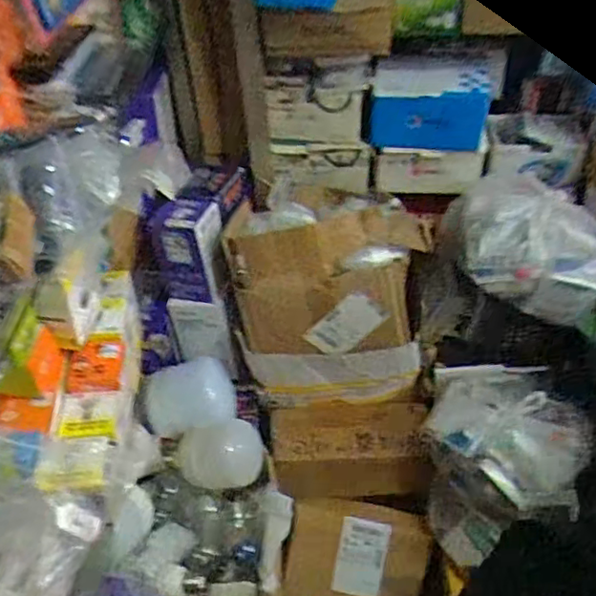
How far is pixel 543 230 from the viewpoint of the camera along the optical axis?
0.96 metres

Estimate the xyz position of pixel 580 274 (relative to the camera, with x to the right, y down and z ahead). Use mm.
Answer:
(428, -35, 957)

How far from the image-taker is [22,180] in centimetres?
47.5

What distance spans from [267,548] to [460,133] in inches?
29.52

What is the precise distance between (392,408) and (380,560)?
0.25m

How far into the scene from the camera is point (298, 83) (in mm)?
1075

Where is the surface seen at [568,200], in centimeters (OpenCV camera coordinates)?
(44.1, -15.9, 102.7)

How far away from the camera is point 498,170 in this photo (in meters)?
1.05

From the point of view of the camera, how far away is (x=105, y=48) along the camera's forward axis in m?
1.07

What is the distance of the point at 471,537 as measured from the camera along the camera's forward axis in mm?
963

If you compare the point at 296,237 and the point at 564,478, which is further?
the point at 296,237

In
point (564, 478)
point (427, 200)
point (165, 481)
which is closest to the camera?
point (564, 478)

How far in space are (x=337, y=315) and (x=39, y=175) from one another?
0.63m

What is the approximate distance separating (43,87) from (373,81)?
536mm

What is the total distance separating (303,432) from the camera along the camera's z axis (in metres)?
1.06

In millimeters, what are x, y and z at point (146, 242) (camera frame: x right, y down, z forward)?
(-244, -90, 1018)

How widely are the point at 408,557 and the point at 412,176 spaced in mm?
667

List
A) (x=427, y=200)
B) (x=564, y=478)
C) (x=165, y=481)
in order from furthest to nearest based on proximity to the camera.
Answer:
(x=427, y=200), (x=165, y=481), (x=564, y=478)

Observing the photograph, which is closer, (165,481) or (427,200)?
(165,481)

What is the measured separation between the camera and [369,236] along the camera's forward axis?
40.30 inches

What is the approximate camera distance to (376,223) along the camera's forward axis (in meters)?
1.03

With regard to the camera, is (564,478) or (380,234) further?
(380,234)

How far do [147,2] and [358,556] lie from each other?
0.95 m
